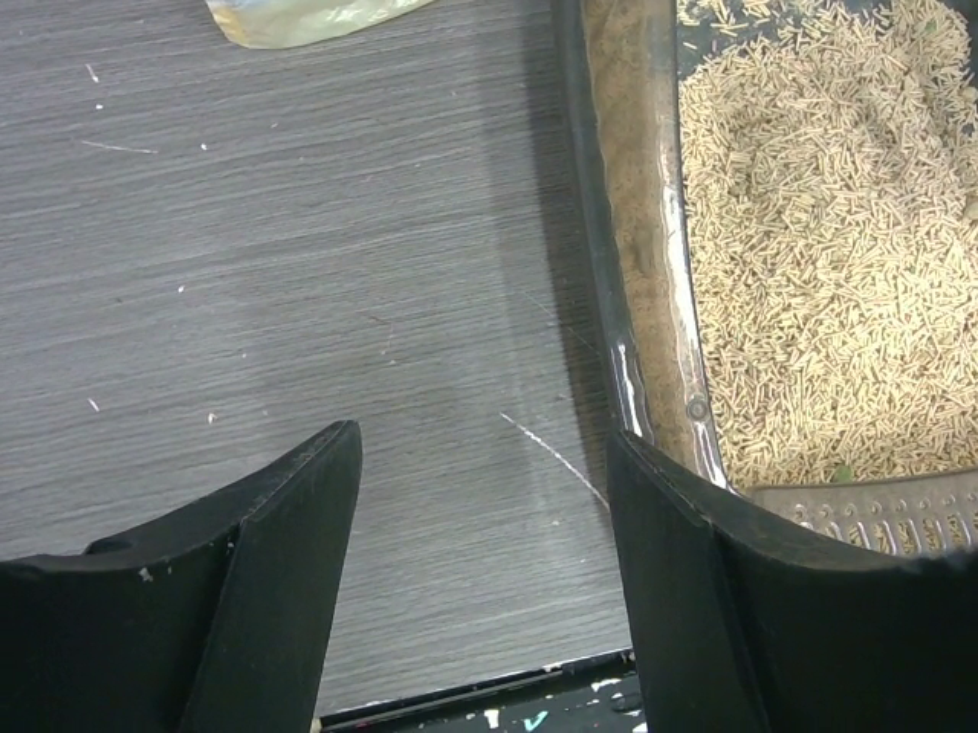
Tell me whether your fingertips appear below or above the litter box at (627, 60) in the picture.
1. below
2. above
1.

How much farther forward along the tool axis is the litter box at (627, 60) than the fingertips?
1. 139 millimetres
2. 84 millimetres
1.

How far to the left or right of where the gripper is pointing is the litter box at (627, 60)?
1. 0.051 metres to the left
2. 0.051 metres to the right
2.

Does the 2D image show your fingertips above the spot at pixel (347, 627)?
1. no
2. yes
2.

